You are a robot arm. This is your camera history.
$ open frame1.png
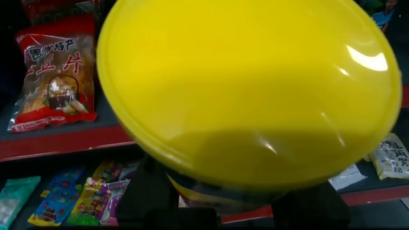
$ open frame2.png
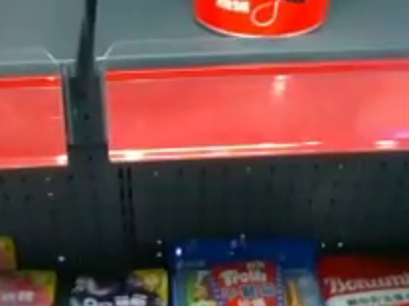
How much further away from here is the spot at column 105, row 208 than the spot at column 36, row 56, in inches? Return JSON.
{"estimate_in": 16.6}

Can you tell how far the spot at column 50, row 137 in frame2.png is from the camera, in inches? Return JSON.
{"estimate_in": 11.2}

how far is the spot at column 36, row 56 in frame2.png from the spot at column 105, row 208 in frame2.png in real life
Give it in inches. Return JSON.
{"estimate_in": 17.2}

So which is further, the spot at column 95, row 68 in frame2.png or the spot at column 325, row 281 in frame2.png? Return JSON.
{"estimate": "spot at column 325, row 281 in frame2.png"}

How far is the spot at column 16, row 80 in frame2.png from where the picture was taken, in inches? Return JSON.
{"estimate_in": 11.1}

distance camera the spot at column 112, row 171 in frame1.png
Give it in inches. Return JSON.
{"estimate_in": 32.2}

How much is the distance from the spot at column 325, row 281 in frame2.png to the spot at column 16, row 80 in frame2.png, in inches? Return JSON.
{"estimate_in": 20.3}

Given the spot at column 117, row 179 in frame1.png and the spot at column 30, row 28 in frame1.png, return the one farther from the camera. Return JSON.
{"estimate": "spot at column 117, row 179 in frame1.png"}

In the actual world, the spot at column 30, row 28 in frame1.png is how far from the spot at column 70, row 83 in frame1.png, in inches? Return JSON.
{"estimate_in": 8.0}

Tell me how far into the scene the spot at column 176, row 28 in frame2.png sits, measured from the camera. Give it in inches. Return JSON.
{"estimate_in": 12.3}

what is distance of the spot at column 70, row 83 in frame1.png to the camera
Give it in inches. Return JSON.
{"estimate_in": 16.7}

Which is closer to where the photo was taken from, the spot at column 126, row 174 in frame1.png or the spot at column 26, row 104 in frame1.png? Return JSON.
{"estimate": "spot at column 26, row 104 in frame1.png"}

